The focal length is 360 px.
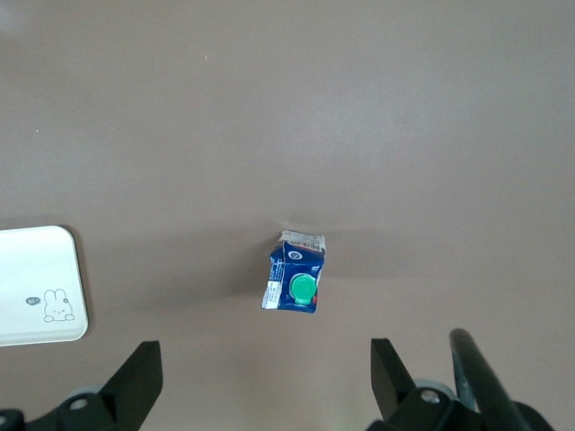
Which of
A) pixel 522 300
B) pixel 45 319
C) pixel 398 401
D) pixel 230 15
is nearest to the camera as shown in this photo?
pixel 398 401

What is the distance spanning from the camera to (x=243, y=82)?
597mm

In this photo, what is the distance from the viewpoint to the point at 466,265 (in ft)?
2.033

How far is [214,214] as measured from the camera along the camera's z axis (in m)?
0.630

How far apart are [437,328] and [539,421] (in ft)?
1.981

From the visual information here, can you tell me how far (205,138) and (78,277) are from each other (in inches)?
13.79

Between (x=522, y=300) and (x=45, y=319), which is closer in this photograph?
(x=522, y=300)

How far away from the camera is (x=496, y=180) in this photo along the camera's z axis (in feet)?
1.960

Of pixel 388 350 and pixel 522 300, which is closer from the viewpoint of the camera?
pixel 388 350

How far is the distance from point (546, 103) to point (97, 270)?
0.832 m

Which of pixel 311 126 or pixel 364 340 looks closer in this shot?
pixel 311 126

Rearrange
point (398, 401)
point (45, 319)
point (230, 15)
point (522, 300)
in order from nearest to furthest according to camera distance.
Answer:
1. point (398, 401)
2. point (230, 15)
3. point (522, 300)
4. point (45, 319)

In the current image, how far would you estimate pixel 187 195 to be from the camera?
628 mm

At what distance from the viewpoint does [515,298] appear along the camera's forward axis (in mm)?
623

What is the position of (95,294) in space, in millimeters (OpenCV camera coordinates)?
(-358, 149, 662)

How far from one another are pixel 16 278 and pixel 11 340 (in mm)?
127

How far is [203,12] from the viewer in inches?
23.04

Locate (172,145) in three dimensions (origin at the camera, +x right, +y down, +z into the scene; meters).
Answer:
(-0.200, -0.122, 0.618)

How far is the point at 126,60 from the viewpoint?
23.71 inches

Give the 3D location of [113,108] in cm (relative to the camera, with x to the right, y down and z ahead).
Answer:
(-30.2, -18.6, 61.4)

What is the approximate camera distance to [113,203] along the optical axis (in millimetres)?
637

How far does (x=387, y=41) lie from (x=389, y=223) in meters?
0.301

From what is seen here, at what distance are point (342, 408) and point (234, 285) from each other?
12.30 inches
